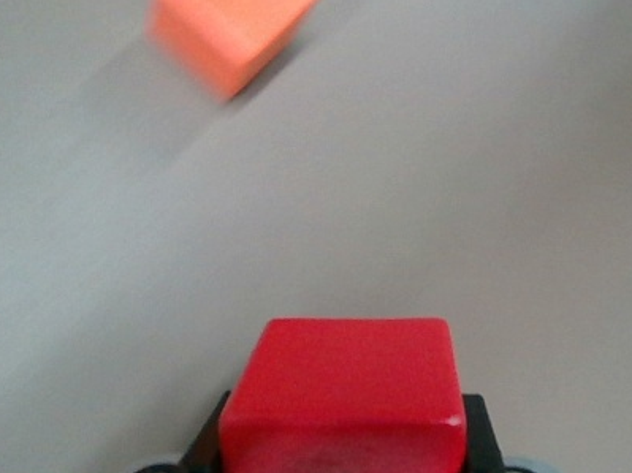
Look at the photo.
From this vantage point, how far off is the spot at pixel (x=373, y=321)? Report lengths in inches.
6.3in
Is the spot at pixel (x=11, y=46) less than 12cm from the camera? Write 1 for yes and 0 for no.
0
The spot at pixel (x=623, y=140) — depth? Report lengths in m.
0.377m
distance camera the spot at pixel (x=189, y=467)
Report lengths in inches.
5.1in
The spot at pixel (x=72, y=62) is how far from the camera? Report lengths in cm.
28.2cm
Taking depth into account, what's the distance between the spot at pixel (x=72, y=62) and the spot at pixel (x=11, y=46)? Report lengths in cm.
2.4cm
